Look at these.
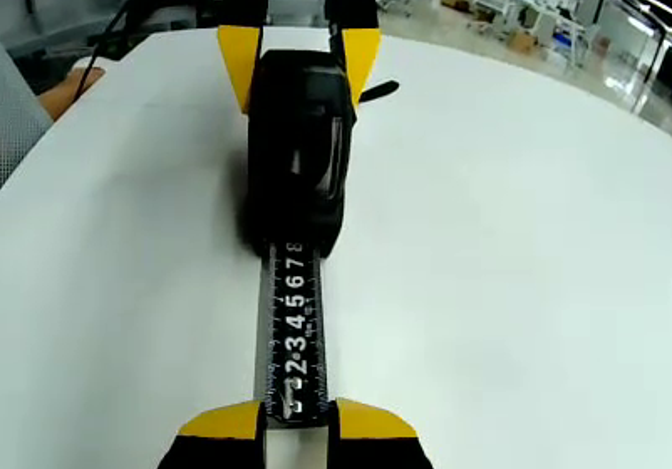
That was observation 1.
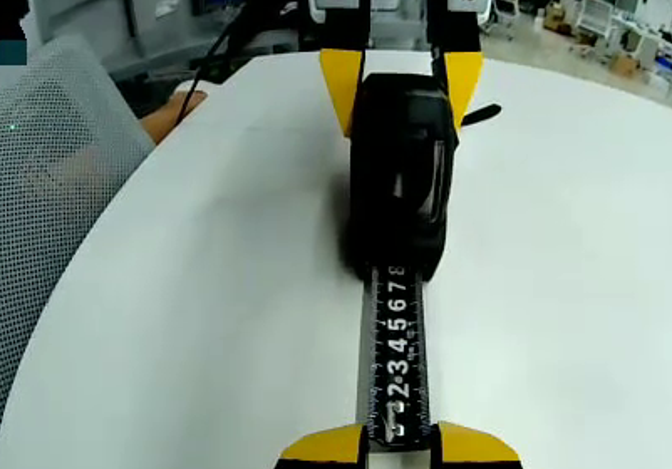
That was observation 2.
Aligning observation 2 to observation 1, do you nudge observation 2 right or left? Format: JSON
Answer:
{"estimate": "left"}
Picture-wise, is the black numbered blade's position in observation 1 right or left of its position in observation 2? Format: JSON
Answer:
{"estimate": "left"}
